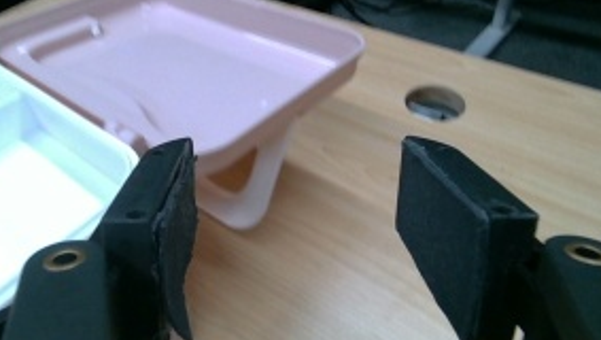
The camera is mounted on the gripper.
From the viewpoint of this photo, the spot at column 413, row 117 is 15.5 in away.
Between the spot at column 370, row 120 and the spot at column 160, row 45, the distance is 7.1 in.
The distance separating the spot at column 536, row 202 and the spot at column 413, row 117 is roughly 4.5 in.
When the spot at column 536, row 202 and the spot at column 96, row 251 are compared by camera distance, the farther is the spot at column 536, row 202.
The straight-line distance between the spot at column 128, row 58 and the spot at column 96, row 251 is 11.0 in.
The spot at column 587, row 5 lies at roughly 71.1 in from the camera.
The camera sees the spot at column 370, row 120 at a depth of 15.5 in.
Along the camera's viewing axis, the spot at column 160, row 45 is 13.0 in out.
